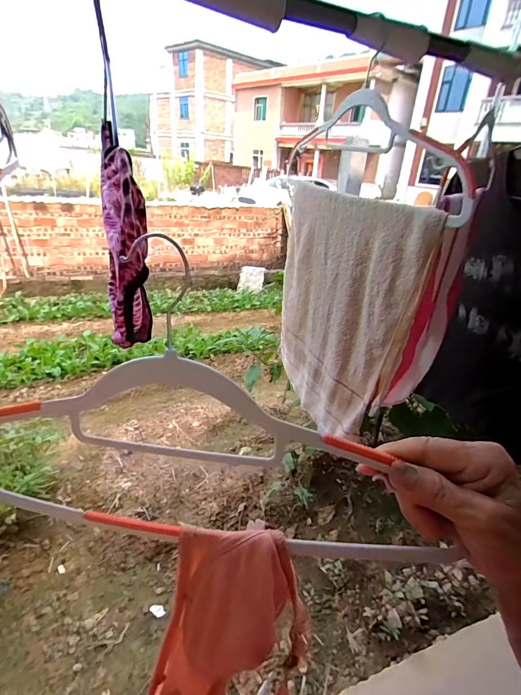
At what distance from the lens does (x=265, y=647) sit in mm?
262

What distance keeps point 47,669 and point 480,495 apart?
5.265 feet

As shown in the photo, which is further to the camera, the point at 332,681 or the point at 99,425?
the point at 99,425

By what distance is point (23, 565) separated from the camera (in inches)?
57.39

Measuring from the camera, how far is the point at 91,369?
2643mm

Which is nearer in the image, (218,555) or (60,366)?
(218,555)

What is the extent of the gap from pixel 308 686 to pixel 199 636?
130.4 centimetres

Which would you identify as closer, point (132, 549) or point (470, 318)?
point (470, 318)

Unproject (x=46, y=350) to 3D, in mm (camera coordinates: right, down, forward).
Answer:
(-1492, 19, 2596)

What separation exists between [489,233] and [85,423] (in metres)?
2.327

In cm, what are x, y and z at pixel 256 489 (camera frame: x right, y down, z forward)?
(-1.8, 69.2, 182.6)

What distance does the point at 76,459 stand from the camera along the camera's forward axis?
2.031 metres

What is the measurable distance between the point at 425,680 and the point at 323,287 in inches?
47.01

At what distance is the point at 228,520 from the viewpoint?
1694mm

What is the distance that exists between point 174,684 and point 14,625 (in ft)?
4.818

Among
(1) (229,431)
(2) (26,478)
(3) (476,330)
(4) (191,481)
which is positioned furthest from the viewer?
(1) (229,431)

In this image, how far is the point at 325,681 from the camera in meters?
1.236

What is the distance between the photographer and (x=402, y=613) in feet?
4.592

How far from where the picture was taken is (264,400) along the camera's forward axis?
2600 millimetres

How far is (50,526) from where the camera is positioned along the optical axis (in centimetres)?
160.4

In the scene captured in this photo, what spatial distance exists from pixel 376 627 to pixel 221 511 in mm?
751

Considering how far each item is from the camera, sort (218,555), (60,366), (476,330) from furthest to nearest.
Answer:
(60,366) > (476,330) > (218,555)

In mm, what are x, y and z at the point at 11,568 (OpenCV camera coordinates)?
(-964, 855, 1445)
